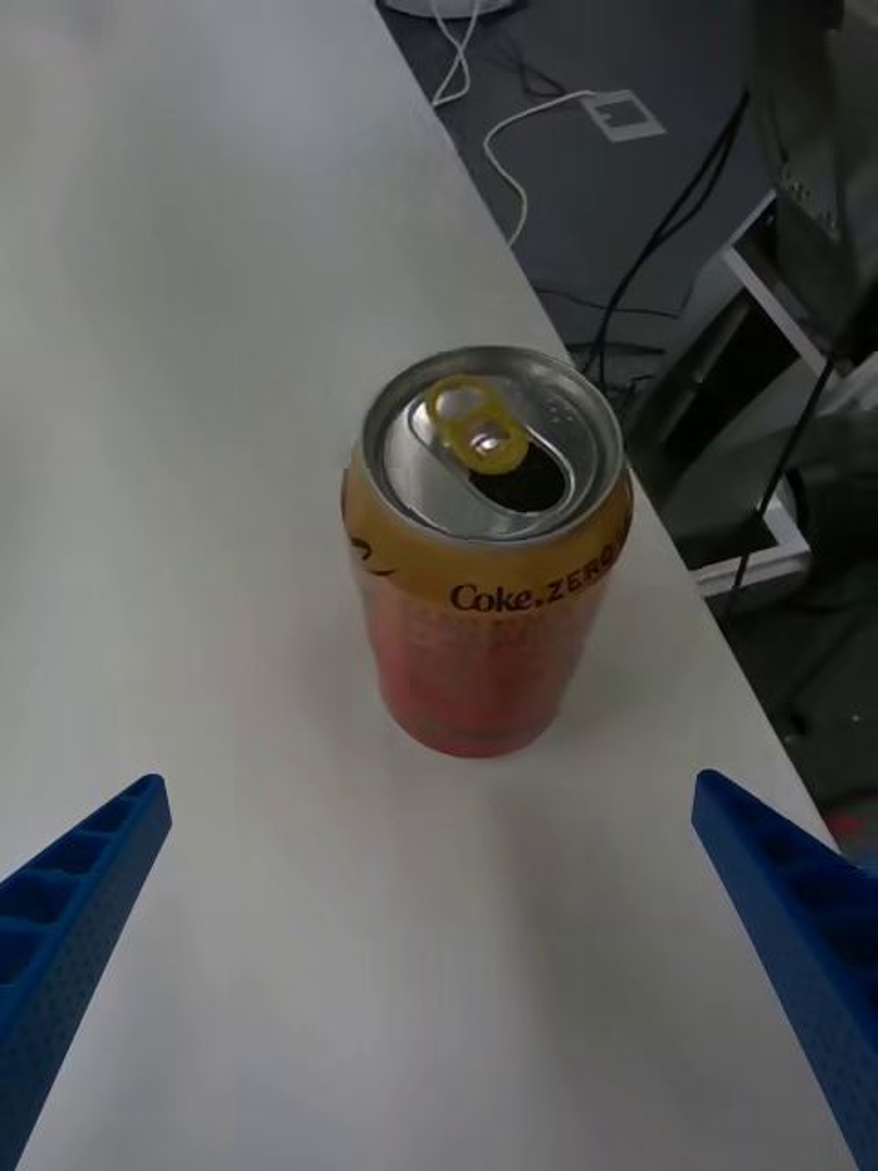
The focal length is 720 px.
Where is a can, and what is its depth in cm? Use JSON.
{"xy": [485, 568], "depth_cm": 14.1}
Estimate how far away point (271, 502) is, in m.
0.301
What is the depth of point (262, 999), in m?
0.209
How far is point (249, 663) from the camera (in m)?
0.264
